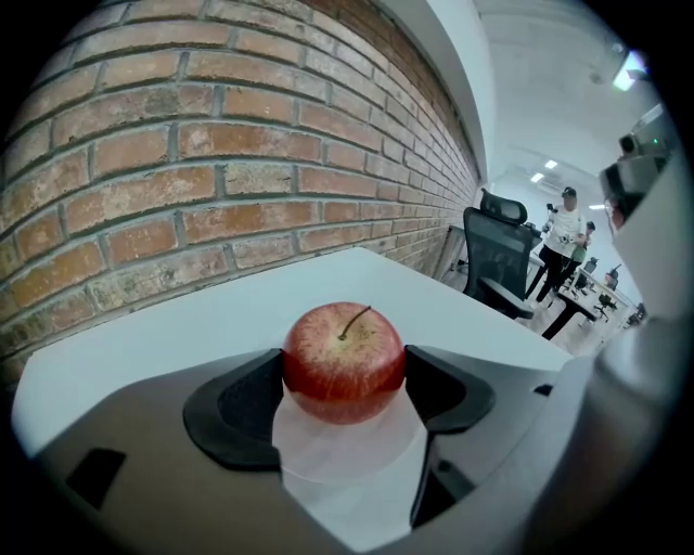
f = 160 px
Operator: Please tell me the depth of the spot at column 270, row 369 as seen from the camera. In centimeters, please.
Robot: Depth: 6.5 cm.
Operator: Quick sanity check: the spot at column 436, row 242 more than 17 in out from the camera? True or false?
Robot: True.
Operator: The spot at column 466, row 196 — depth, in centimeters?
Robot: I'd estimate 142.6 cm.
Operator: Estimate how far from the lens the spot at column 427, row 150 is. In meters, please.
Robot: 0.511 m, roughly.
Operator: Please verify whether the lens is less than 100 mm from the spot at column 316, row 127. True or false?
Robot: False.
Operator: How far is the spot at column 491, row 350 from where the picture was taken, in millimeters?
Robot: Depth: 164 mm.
